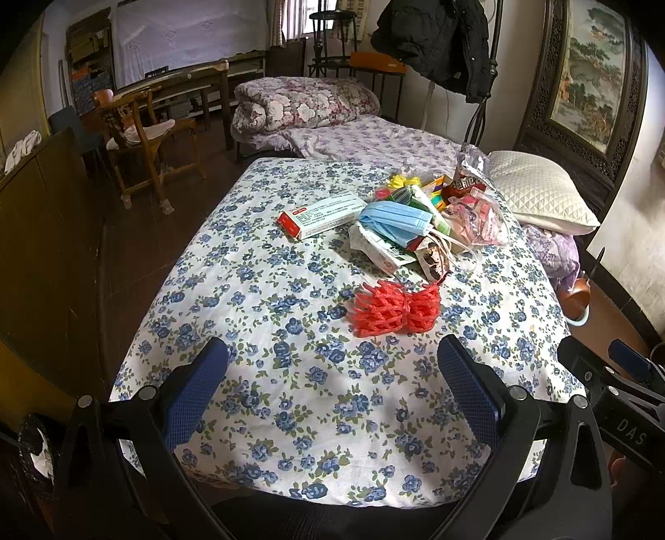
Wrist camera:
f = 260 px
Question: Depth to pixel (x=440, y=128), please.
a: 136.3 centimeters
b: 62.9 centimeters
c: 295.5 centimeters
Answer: a

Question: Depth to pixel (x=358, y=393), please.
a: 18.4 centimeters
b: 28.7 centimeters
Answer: a

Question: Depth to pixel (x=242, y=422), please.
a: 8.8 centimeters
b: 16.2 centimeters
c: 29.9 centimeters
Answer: b

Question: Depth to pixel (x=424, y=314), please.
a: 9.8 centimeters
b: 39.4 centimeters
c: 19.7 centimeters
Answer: c

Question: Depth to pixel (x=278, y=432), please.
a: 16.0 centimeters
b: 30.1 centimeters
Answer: a

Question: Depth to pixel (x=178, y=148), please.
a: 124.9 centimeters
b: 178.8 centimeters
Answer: b

